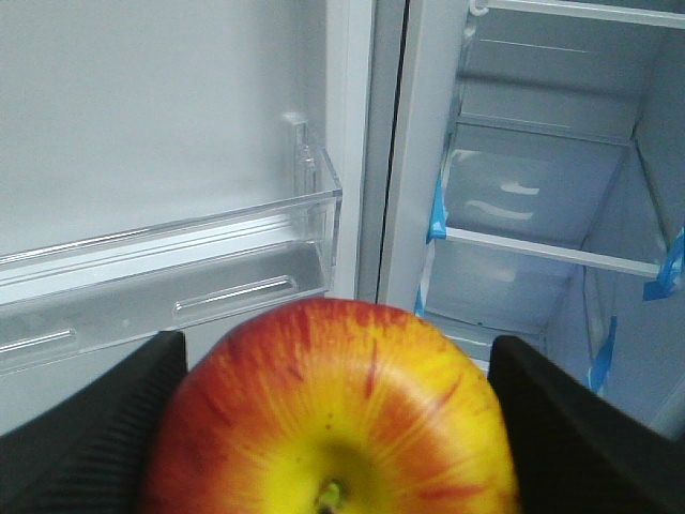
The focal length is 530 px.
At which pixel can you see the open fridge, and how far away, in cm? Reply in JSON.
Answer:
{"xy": [536, 194], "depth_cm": 98.1}

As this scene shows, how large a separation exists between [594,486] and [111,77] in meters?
0.307

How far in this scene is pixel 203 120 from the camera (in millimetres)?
336

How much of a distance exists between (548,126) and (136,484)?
3.038 feet

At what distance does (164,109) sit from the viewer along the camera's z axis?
0.323m

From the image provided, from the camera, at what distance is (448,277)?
3.832 feet

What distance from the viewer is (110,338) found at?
12.56 inches

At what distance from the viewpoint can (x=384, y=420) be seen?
3.60 inches

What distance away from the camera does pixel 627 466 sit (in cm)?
7.1

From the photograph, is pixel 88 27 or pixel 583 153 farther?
pixel 583 153

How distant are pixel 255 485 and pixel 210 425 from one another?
1.2cm

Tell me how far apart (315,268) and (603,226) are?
0.741 meters

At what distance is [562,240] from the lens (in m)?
1.028

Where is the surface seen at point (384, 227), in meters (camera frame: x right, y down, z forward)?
(0.037, -0.012, 0.468)

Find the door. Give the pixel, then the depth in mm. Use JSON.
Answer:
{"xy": [161, 138], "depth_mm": 333}

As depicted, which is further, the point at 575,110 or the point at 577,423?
the point at 575,110

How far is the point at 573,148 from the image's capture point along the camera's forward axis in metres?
0.908

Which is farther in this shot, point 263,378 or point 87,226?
point 87,226

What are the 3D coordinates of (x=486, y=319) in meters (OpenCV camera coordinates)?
(0.327, 0.180, 1.210)
